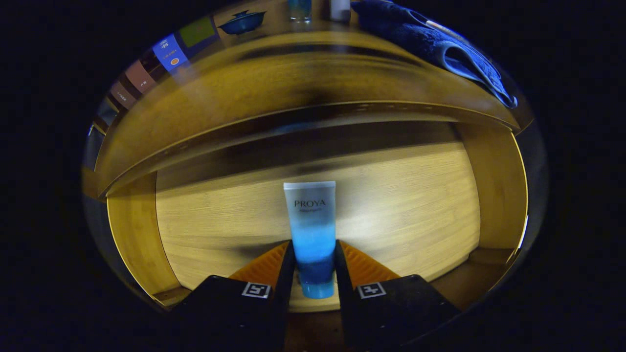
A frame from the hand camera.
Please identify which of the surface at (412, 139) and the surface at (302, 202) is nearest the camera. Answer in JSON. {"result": "surface at (302, 202)"}
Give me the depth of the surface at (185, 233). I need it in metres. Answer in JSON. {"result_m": 0.148}
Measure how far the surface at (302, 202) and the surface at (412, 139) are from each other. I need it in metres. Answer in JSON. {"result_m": 0.143}
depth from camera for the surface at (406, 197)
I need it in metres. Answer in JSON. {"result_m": 0.148}
